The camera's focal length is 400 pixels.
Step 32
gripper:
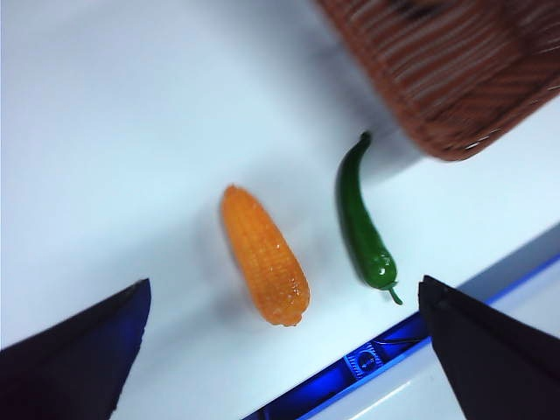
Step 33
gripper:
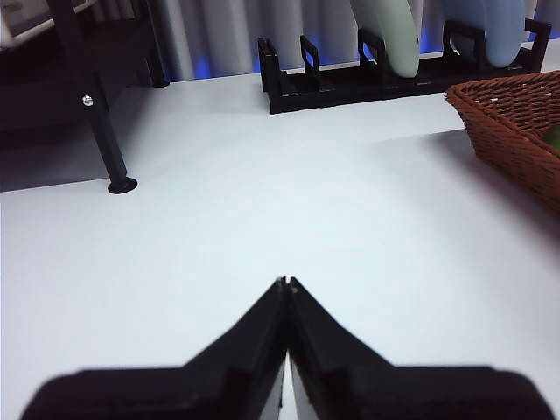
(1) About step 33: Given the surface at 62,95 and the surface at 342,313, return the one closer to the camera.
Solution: surface at 342,313
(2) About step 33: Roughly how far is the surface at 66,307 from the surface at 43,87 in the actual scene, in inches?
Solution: 7.2
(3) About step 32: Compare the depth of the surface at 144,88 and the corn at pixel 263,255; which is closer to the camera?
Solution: corn at pixel 263,255
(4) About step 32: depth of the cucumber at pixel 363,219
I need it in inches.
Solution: 14.2
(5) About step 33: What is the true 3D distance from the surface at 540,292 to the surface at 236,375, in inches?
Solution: 10.3
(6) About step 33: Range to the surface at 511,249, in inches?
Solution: 11.6
